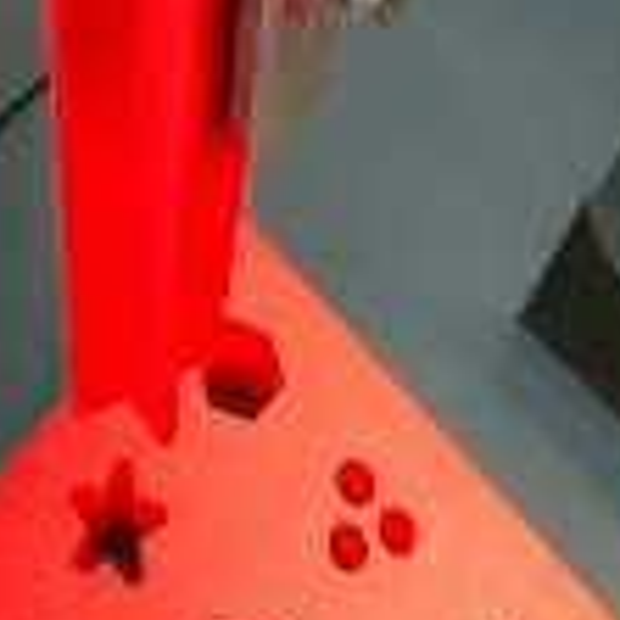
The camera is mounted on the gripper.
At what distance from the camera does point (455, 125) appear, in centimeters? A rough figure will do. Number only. 50
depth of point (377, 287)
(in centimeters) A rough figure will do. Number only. 45
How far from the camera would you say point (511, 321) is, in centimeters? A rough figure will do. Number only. 46
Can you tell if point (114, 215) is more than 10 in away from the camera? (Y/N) N
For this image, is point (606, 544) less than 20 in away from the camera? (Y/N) Y
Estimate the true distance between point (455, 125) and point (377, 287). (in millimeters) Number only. 98
